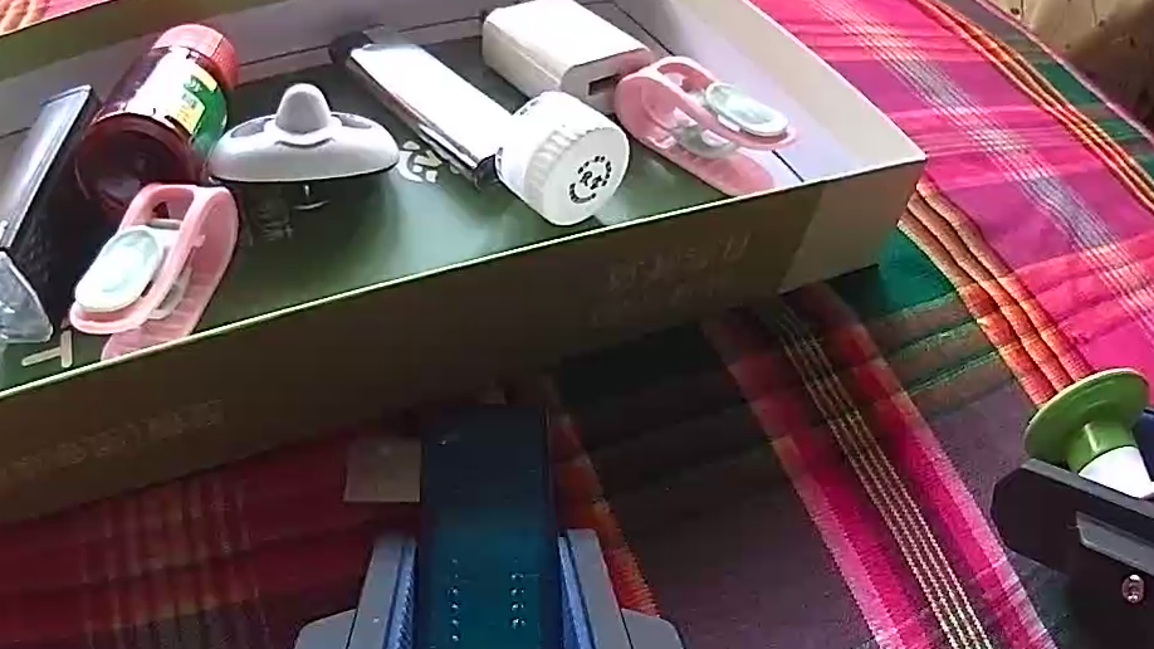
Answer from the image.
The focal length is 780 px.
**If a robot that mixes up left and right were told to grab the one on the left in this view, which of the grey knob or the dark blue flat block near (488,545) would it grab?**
the dark blue flat block

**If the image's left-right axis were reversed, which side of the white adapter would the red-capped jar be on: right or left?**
right

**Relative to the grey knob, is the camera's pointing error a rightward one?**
yes

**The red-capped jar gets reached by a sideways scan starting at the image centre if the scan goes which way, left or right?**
left

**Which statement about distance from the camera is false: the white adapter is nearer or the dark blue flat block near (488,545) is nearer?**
the white adapter is nearer

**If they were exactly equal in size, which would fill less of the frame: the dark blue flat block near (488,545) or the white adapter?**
the white adapter

